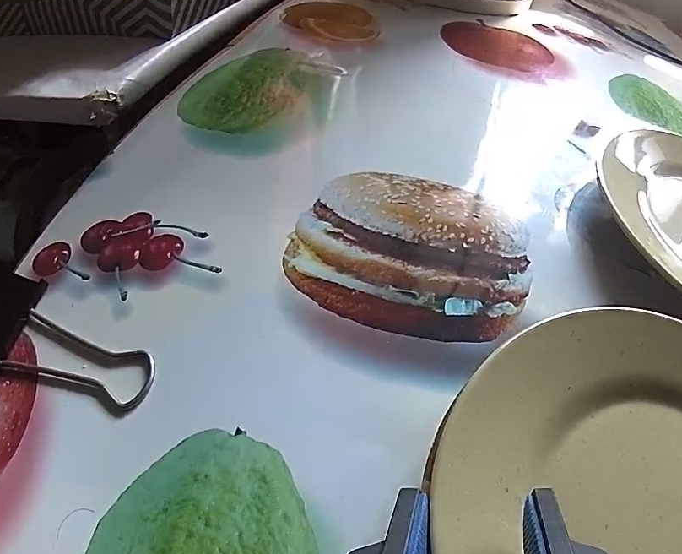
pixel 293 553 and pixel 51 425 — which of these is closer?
pixel 293 553

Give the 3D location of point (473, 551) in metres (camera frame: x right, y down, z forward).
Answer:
(0.029, 0.064, 0.106)

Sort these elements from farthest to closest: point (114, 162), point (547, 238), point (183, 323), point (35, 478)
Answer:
point (114, 162), point (547, 238), point (183, 323), point (35, 478)

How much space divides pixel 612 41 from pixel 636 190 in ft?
0.86

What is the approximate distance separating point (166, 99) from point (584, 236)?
0.23m

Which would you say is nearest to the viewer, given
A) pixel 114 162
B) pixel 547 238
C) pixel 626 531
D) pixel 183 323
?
pixel 626 531

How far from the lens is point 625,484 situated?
0.12 metres

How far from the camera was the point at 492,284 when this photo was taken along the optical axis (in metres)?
0.19

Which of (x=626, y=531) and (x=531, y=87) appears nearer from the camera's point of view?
(x=626, y=531)

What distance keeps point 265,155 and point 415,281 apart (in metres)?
0.10

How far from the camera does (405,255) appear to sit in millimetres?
196

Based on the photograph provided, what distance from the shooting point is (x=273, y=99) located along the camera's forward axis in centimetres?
26.4

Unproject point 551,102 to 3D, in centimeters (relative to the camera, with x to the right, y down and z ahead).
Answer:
(12.0, -11.0, 28.4)

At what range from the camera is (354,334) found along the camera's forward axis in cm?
17.3

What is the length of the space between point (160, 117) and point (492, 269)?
18.5cm

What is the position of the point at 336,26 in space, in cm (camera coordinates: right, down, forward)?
(-1.2, -17.2, 32.9)

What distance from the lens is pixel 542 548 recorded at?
0.08 meters

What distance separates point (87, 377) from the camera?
6.28 inches

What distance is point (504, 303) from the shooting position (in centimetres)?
18.3

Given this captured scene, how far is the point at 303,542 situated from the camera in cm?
12.9

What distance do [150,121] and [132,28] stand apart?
0.14m

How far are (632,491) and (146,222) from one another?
0.665ft

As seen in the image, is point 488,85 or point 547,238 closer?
point 547,238
